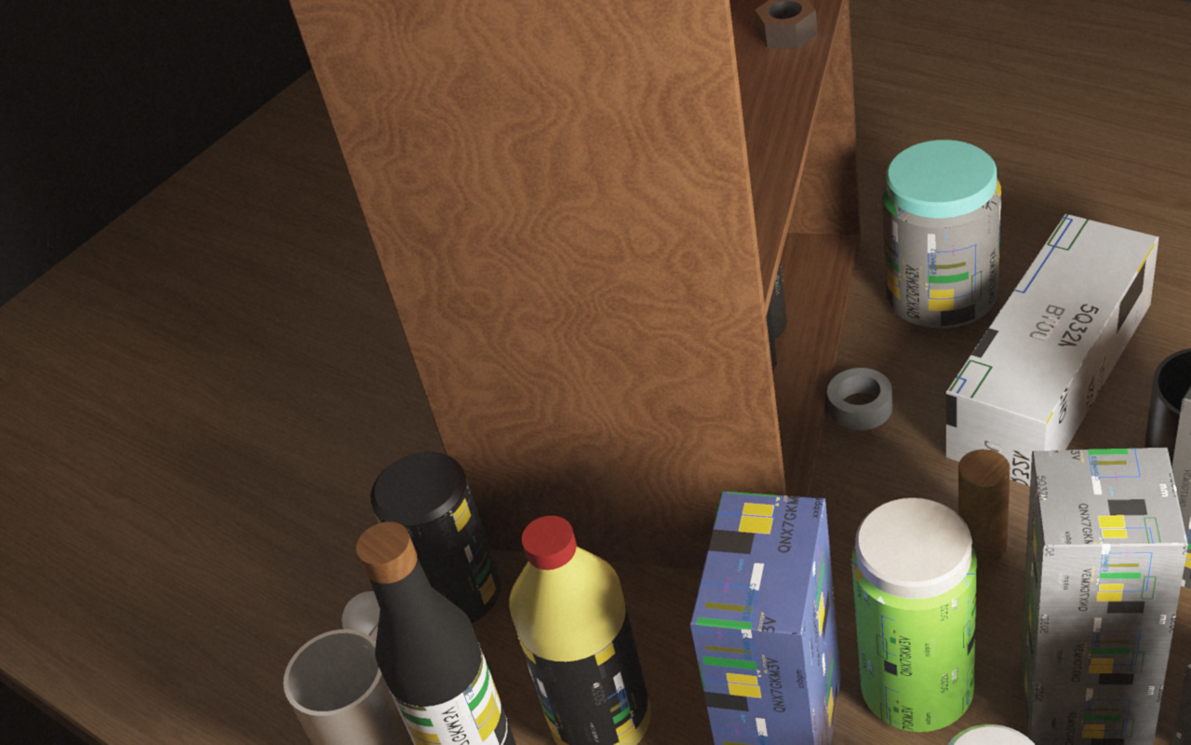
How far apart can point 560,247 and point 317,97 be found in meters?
0.825

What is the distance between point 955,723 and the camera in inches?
36.75

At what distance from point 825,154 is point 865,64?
0.293 meters

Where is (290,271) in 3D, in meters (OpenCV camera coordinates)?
(-0.287, -0.095, 1.389)

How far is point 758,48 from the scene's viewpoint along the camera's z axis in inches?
42.22

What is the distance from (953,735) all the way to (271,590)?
1.663 feet

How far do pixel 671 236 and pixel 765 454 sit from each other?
18.4cm

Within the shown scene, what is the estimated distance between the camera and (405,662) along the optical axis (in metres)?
0.849

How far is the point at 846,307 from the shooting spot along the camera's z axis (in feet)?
4.017

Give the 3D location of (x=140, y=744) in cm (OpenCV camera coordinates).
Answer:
(-31.7, 25.9, 102.6)

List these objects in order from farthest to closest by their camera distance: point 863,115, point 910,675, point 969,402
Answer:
point 863,115 → point 969,402 → point 910,675

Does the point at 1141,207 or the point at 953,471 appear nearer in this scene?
the point at 953,471

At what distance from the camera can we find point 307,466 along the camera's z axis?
1197 millimetres

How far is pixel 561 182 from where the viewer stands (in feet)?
2.722

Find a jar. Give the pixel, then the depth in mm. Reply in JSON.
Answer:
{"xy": [916, 613], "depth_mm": 842}

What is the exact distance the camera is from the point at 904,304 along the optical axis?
1.184 m

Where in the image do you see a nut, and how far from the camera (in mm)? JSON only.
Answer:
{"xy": [786, 23], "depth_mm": 1052}

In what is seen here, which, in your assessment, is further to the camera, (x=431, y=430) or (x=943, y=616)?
(x=431, y=430)

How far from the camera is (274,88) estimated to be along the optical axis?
161.8 cm
